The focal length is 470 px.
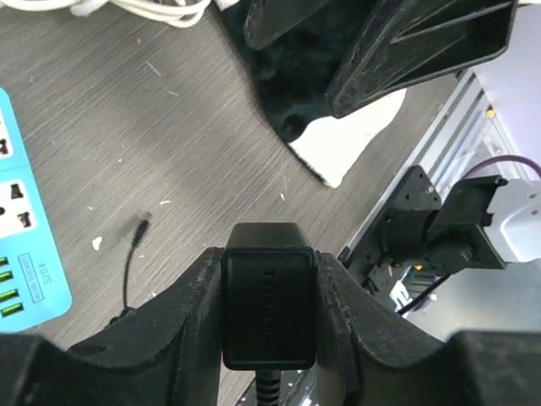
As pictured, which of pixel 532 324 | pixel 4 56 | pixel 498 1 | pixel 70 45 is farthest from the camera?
pixel 532 324

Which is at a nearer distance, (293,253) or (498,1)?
(293,253)

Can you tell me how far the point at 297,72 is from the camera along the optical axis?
439 mm

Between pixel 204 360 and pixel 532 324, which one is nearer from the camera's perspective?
pixel 204 360

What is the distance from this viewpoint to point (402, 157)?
0.592m

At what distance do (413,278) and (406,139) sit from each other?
0.174 m

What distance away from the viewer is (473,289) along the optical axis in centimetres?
65.9

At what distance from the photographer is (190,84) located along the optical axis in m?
0.422

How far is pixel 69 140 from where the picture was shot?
1.176 ft

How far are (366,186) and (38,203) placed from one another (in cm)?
35.6

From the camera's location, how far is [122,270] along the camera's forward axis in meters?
0.377

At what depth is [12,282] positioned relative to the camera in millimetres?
303

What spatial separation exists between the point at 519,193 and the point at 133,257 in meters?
0.342

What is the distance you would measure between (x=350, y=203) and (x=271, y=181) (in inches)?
4.37

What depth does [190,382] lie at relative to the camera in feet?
0.247

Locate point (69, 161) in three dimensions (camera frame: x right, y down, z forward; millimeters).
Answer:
(-152, -31, 357)

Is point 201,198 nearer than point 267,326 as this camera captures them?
No

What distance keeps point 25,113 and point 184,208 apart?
5.61 inches

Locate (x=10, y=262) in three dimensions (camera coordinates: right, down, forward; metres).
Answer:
(-0.167, 0.038, 0.303)

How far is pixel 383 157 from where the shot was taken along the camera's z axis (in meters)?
0.571

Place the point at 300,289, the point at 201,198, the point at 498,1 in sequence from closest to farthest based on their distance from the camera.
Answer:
the point at 300,289 → the point at 498,1 → the point at 201,198

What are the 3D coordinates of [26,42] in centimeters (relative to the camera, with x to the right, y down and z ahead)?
(-17.9, -11.8, 34.5)

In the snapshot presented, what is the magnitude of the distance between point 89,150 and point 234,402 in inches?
10.00
